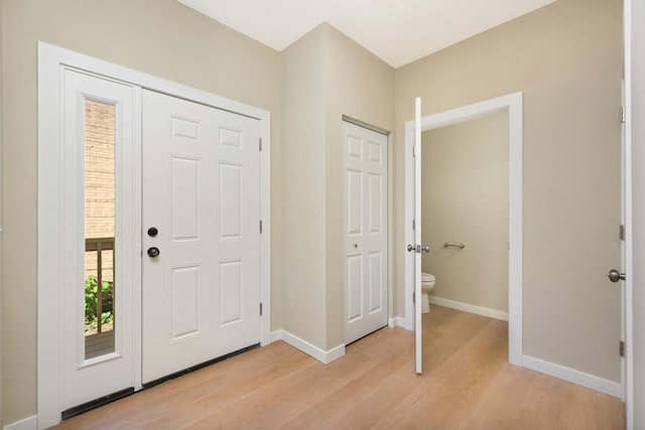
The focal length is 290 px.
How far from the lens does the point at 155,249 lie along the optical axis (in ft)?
6.48

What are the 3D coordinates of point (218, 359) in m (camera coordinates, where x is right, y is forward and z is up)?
(-0.83, 2.30, -1.14)

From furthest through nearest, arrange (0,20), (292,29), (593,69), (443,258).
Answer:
(443,258) → (292,29) → (593,69) → (0,20)

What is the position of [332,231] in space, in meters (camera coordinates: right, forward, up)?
(0.08, 2.38, -0.13)

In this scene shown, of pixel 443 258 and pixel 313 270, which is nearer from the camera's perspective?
pixel 313 270

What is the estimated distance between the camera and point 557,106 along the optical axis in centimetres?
206

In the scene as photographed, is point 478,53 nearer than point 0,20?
No

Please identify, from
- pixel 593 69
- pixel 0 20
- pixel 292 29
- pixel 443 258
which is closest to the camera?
pixel 0 20

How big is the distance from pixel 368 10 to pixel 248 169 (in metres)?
1.54

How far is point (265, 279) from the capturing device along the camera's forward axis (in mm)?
2596

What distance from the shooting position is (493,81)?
7.71 ft

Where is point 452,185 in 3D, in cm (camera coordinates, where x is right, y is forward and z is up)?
(163, 364, 37)

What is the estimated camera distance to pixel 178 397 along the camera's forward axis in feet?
6.08

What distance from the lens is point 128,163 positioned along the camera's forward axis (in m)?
1.86

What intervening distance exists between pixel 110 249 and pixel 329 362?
5.73 ft

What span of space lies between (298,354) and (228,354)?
57 cm

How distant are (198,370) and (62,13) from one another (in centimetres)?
242

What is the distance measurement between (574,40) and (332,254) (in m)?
2.28

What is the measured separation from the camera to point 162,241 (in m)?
2.01

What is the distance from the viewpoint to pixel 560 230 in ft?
6.72

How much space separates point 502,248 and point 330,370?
7.73 feet

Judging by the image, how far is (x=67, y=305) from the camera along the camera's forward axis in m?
1.65

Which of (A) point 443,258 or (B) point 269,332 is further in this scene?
(A) point 443,258
